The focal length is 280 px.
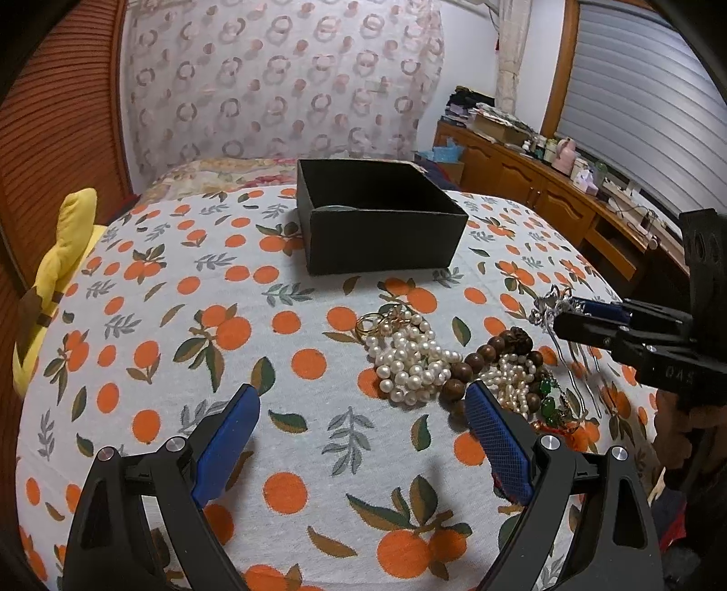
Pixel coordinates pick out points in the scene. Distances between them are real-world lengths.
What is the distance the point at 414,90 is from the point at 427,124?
13.48 inches

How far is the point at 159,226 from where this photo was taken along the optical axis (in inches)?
9.67

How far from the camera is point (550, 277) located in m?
0.276

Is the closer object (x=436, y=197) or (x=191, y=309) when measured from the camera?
(x=191, y=309)

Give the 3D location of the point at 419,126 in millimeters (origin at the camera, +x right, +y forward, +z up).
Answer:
(458, 1898, 1490)

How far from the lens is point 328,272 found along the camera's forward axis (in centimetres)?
21.6

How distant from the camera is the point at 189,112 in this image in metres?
1.286

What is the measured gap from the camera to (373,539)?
9.7 centimetres

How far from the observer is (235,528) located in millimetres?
89

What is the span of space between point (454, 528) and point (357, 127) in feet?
7.366

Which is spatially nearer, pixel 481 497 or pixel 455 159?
pixel 481 497

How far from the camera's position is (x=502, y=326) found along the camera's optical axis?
207 millimetres

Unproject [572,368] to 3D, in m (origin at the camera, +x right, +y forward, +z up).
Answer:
(0.178, 0.185, -0.050)

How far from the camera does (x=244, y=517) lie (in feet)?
0.311

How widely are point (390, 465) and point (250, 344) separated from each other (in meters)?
0.109

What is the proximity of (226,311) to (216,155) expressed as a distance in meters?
2.052

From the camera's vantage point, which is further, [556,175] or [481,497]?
[556,175]

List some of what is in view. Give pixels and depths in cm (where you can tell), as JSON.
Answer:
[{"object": "yellow plush toy", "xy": [59, 273]}, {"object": "bed", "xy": [159, 318], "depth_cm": 16.4}, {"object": "open black box", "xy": [382, 227], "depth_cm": 19.8}]
